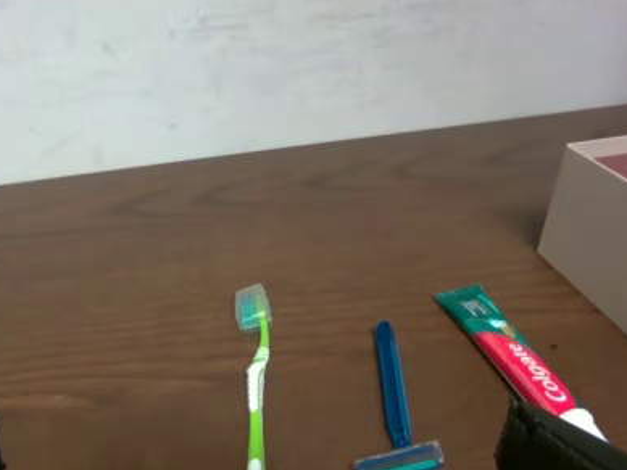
If you edit the photo so the green toothbrush seen at 252,298 and the toothpaste tube seen at 466,303 trade places, would the toothpaste tube seen at 466,303 then be on the left or right of the green toothbrush seen at 252,298? left
When swapping the green toothbrush seen at 252,298 and the toothpaste tube seen at 466,303, which object travels toward the left of the frame: the green toothbrush seen at 252,298 or the toothpaste tube seen at 466,303? the toothpaste tube
